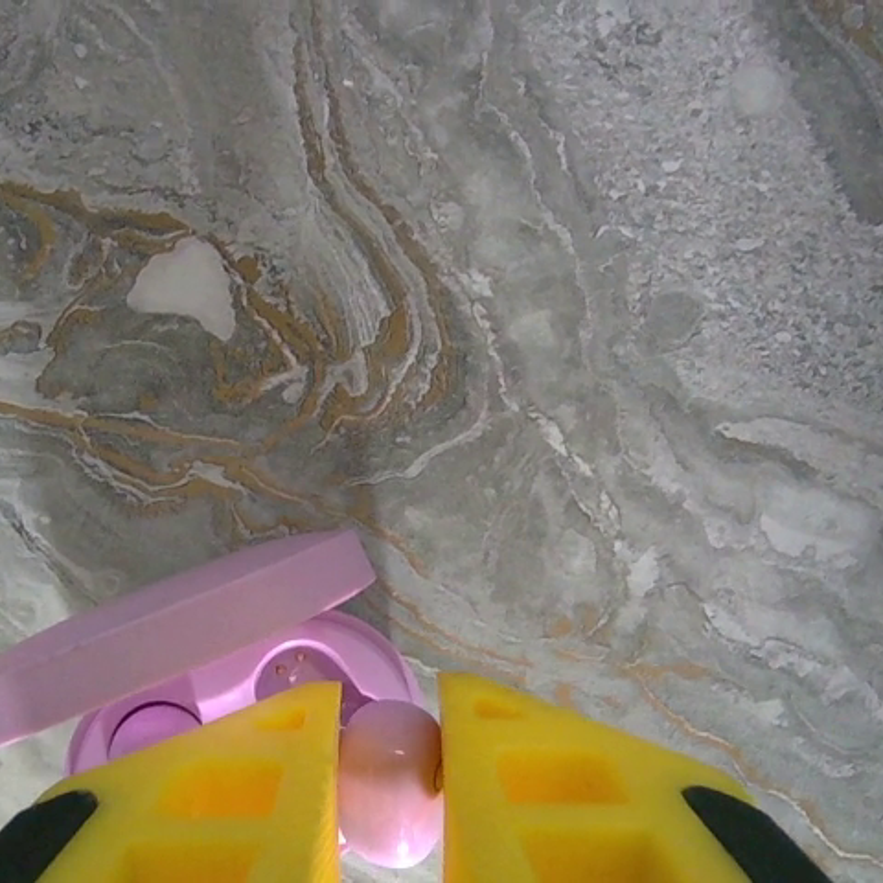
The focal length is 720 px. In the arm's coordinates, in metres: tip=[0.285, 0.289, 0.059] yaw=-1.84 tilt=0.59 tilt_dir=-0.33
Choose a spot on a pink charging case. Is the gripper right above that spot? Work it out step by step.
Pink charging case: pixel (214, 639)
Going straight down, the gripper lands at: (389, 714)
Gap right in the picture ≈ -0.021 m
Gap up in the picture ≈ 0.012 m
Picture right, in the arm's axes = (cos(yaw), sin(yaw)) = (cos(-1.84), sin(-1.84)) = (-0.266, -0.964)
Picture up, in the arm's axes = (-sin(yaw), cos(yaw)) = (0.964, -0.266)
Move = gap right × picture right + gap up × picture up = -0.021 × (-0.266, -0.964) + 0.012 × (0.964, -0.266) = (0.017, 0.017) m
New position = tip + move = (0.285, 0.289) + (0.017, 0.017) = (0.302, 0.306) m
Length of the move = √(0.017² + 0.017²) = 0.024 m
Lined up (within 0.02 m)? 0.024 ≥ 0.02, so no
